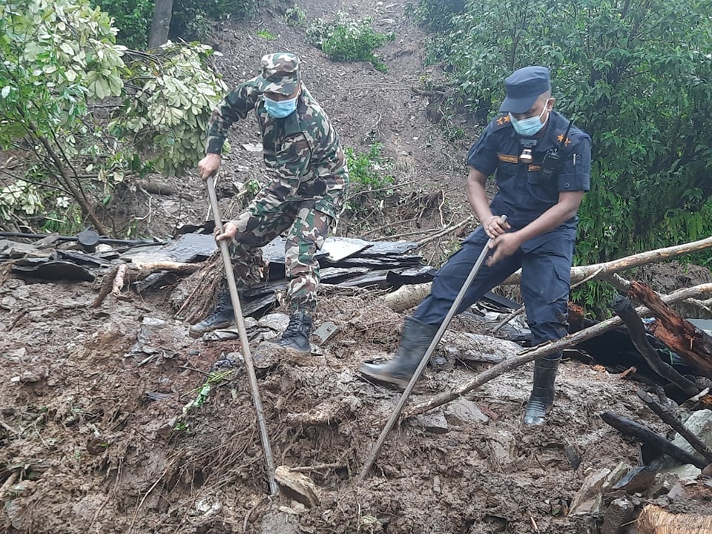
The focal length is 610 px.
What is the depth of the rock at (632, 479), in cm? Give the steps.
Endpoints: (612, 489), (657, 470)
Physical size ≈ 22.7 cm
Size in the image = sqrt((657 - 612)^2 + (489 - 470)^2) = 49 px
Depth = focal length * physical size / size in the image = 610 * 22.7 / 49 = 282.6 cm
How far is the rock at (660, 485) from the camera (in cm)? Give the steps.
Endpoints: (671, 473), (648, 498)
Physical size ≈ 15.5 cm
Size in the image = sqrt((671 - 648)^2 + (498 - 473)^2) = 34 px
Depth = focal length * physical size / size in the image = 610 * 15.5 / 34 = 278.1 cm
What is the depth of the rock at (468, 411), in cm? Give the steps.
Endpoints: (446, 418), (488, 417)
Physical size ≈ 24.5 cm
Size in the image = sqrt((488 - 446)^2 + (418 - 417)^2) = 42 px
Depth = focal length * physical size / size in the image = 610 * 24.5 / 42 = 355.8 cm
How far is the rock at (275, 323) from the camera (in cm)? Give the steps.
Endpoints: (259, 318), (287, 326)
Physical size ≈ 21.4 cm
Size in the image = sqrt((287 - 259)^2 + (326 - 318)^2) = 29 px
Depth = focal length * physical size / size in the image = 610 * 21.4 / 29 = 450.1 cm
